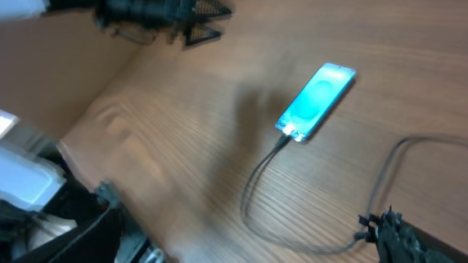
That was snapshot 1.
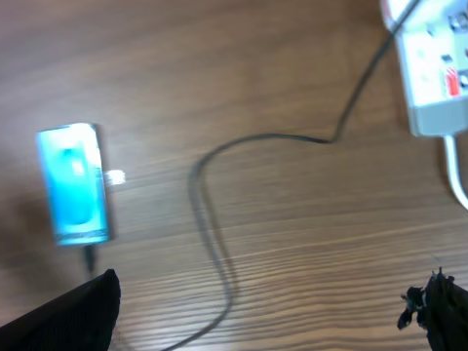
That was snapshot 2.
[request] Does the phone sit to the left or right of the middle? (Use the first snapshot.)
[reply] right
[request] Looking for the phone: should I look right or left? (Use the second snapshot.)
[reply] left
